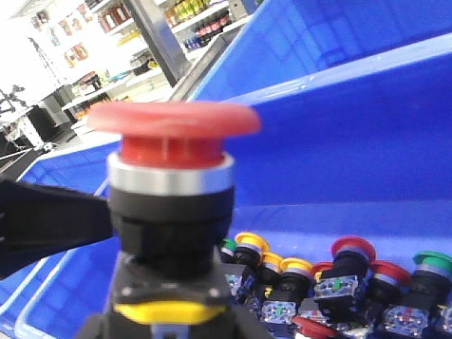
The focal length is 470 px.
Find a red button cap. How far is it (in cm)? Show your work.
Position in the image: (174, 135)
Edge pixels: (174, 102), (174, 168)
Span in the image = 168 − 102 = 66 px
True span ≈ 1.3 cm
Depth = focal length × true span ÷ span in the image = 470 × 1.3 ÷ 66 = 9.3 cm
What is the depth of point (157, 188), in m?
0.091
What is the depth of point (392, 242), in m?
0.455
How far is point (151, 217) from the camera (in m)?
0.092
